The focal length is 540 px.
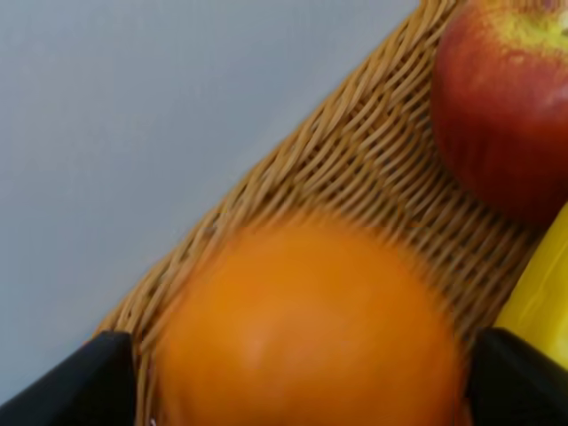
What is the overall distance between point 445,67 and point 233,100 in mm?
69

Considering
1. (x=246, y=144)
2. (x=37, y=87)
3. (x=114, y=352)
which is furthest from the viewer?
(x=246, y=144)

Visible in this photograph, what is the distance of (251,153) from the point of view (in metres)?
0.187

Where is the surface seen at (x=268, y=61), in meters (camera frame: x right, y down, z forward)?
(-0.005, -0.051, 0.187)

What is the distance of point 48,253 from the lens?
16.7 cm

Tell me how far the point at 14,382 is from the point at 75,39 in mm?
108

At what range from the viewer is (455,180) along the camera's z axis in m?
0.204

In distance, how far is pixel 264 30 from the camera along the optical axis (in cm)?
18.6

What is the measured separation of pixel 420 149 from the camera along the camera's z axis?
0.202m

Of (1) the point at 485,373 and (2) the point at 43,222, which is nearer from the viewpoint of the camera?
(1) the point at 485,373

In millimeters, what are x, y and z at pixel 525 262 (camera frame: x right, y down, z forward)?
(85, 18, 191)

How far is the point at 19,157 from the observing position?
0.539 ft

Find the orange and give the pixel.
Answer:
(311,329)

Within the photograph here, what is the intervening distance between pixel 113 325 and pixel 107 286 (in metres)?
0.013

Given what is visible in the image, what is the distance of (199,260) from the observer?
176 mm

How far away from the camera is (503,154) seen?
0.157 m

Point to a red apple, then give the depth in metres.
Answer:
(506, 106), 0.149 metres

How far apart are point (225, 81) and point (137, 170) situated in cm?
4.2

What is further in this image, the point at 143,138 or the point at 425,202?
the point at 425,202
